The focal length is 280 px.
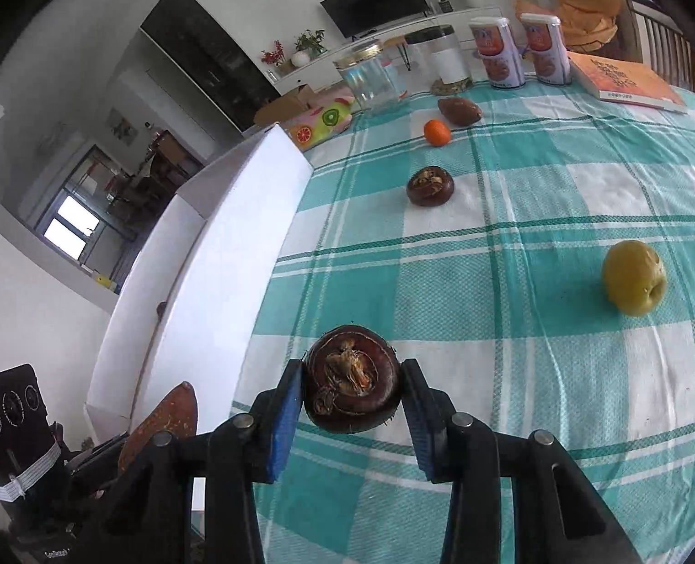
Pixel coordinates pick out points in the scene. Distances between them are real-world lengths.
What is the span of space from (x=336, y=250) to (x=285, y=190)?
0.440 feet

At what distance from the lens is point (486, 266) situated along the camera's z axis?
0.649ft

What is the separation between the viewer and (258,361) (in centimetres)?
26.6

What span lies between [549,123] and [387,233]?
25.6 cm

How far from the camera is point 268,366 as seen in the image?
25.6 centimetres

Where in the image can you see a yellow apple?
[635, 278]

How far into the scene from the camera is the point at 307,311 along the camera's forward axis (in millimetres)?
266

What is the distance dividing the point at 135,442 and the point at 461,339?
22.2 centimetres

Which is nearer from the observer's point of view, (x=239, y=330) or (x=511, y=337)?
(x=511, y=337)

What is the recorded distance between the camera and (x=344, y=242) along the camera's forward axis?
0.292 m

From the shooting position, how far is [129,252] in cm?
361.8

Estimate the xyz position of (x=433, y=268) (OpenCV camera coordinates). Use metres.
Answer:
(0.069, -0.011, 0.221)

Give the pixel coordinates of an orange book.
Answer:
[626,81]

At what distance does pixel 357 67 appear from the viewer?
0.353 meters

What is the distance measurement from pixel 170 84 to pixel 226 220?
452.7cm

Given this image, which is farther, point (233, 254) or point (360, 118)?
point (360, 118)

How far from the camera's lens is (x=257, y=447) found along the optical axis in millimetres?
67

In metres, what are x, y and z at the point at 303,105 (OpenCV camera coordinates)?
(-0.422, -1.710, 2.307)

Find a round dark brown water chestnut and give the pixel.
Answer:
(352, 385)

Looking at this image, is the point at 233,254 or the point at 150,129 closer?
the point at 233,254
